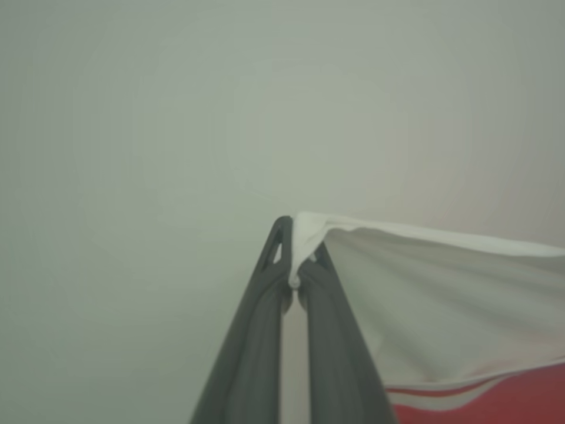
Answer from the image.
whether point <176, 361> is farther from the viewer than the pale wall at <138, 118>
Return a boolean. True
